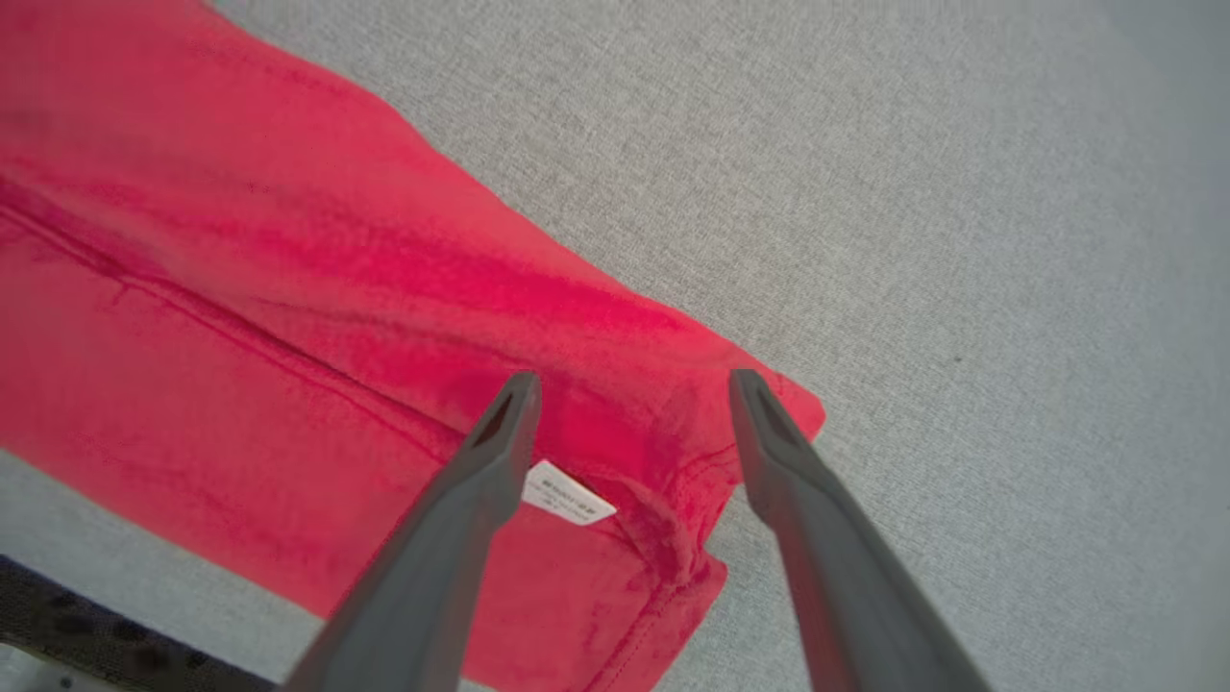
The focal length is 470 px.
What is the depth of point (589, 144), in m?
0.163
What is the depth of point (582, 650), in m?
0.163
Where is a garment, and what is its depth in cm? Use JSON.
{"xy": [283, 299], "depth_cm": 13.4}
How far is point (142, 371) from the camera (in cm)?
13.2
